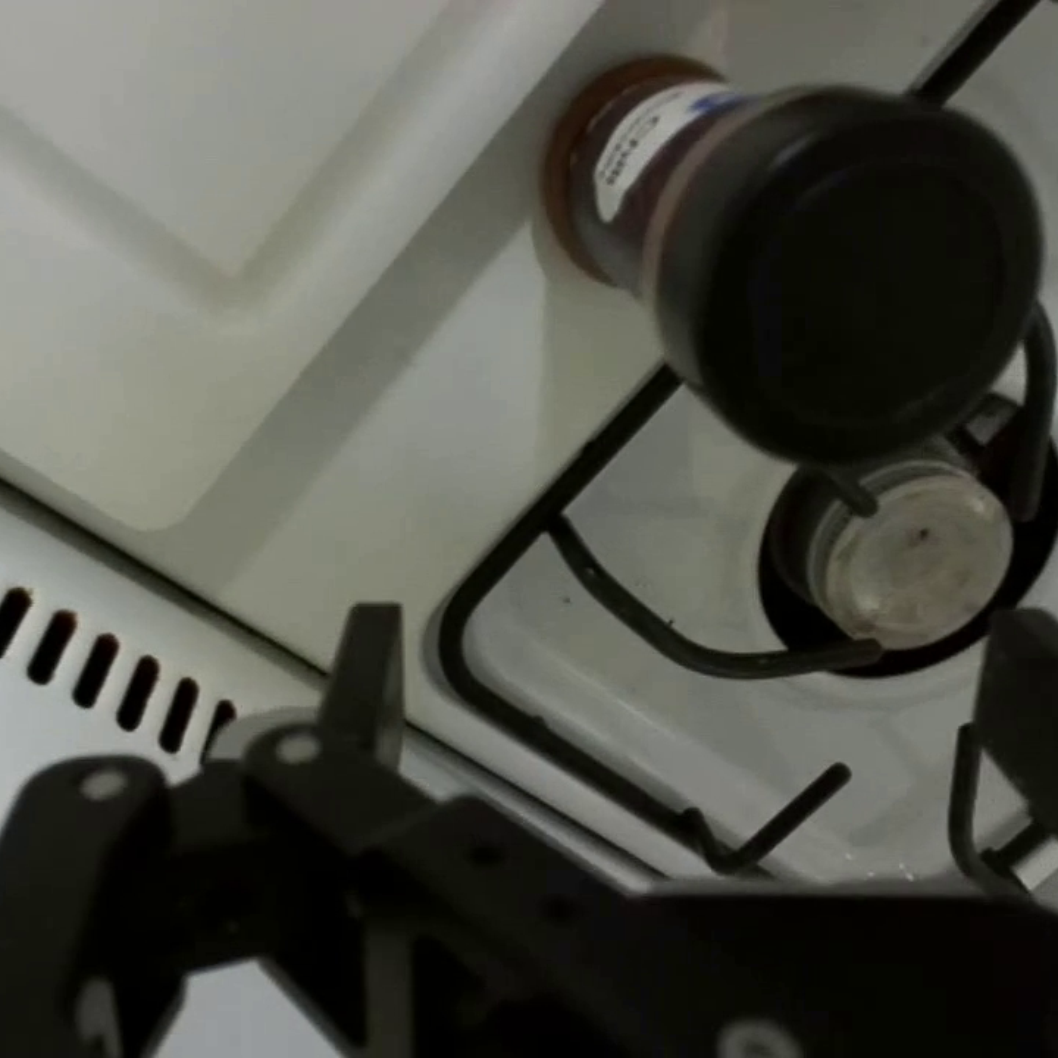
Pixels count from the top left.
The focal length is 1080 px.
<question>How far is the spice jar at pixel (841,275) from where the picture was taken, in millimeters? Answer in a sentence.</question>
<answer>The spice jar at pixel (841,275) sits 142 mm from the camera.</answer>
